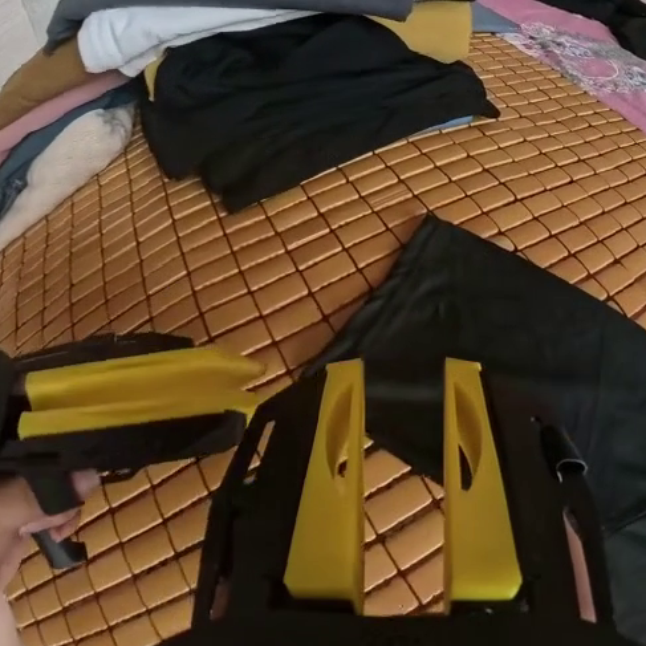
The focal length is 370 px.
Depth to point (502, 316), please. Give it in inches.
Approx. 9in
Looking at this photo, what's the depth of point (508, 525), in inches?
Approx. 2in
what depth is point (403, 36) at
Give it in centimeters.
Approx. 31cm
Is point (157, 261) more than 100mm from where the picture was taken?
Yes
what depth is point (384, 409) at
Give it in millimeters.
Approx. 209mm
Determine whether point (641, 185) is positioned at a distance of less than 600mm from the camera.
Yes
